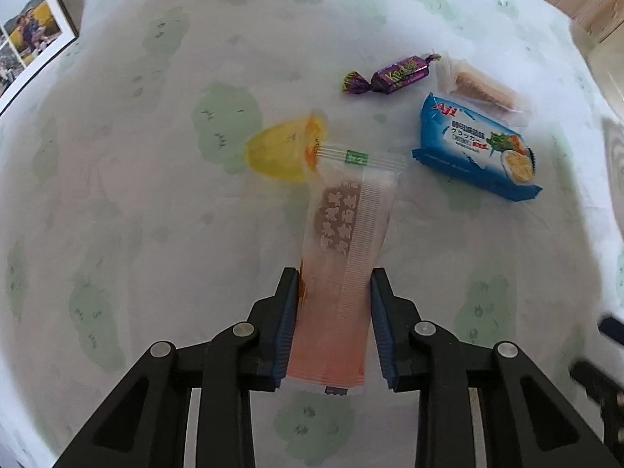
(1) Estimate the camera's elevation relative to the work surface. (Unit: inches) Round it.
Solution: The camera is at 6 in.
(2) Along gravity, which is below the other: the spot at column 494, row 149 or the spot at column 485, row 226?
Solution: It's the spot at column 485, row 226.
